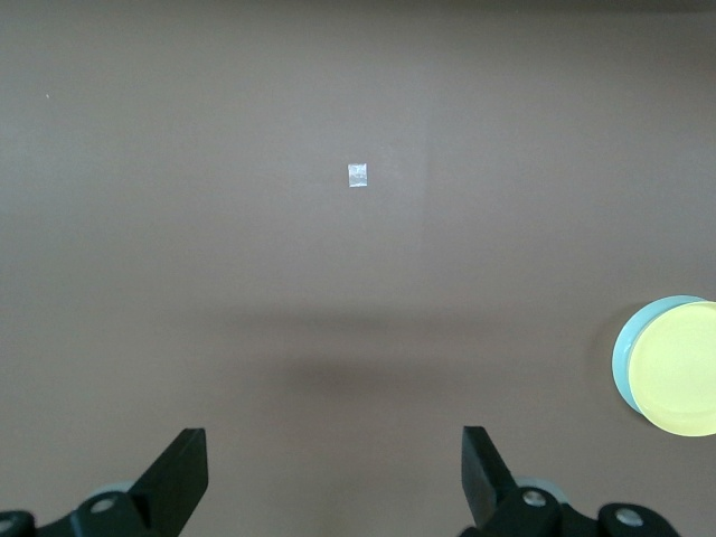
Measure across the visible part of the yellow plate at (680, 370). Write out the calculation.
Actual span ≈ 16.9 cm
Edges: (672, 309), (672, 432)
Apparent span = 432 - 309 = 123 px
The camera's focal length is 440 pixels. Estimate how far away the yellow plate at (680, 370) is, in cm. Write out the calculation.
Distance = focal length * actual span / apparent span = 440 * 16.9 / 123 = 60.5 cm
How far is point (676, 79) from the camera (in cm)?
55.8
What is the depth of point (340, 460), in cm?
62.0
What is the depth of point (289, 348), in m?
0.604
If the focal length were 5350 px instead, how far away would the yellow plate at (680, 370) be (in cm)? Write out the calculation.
Distance = focal length * actual span / apparent span = 5350 * 16.9 / 123 = 735.1 cm
